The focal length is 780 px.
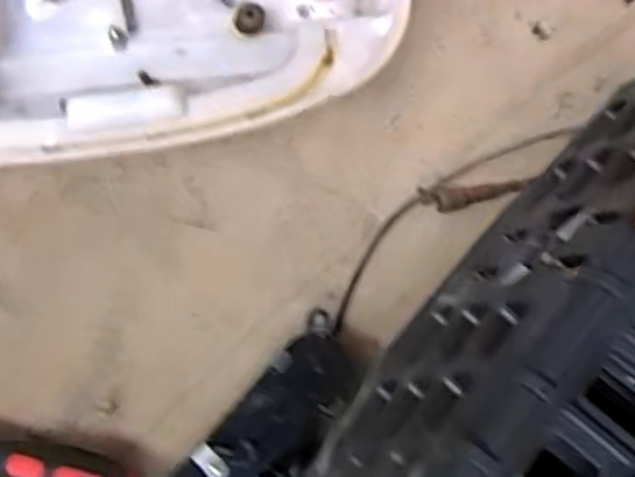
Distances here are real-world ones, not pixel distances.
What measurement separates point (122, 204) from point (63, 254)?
4.7 centimetres

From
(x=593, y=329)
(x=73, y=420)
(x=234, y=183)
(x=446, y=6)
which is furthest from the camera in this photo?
(x=446, y=6)

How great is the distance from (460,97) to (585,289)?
0.26m

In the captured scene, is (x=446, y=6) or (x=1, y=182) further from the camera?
(x=446, y=6)

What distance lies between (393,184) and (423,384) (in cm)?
19.5

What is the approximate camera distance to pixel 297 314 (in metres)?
0.47

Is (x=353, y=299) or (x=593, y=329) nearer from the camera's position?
(x=593, y=329)

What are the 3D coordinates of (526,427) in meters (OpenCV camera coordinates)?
(0.066, 0.060, 0.255)

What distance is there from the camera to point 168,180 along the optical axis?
488 mm

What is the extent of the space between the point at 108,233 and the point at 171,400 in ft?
0.36

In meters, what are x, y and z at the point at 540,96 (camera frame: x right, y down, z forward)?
(0.146, -0.094, 0.522)

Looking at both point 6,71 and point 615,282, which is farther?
point 6,71

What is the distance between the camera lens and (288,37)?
502 mm

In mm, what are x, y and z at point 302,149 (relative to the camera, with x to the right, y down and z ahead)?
(-10, -57, 502)

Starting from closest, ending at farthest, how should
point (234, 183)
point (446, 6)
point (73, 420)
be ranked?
point (73, 420) → point (234, 183) → point (446, 6)

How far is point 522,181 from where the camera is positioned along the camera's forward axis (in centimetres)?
49.3

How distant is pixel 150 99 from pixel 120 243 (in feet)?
0.29

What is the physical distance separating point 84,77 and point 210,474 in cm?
26.4

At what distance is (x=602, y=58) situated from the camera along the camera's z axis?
1.737ft

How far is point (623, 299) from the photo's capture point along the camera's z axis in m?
0.27

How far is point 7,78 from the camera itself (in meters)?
0.50

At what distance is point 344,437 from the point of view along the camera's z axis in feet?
1.14

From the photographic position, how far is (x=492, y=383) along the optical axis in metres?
0.27
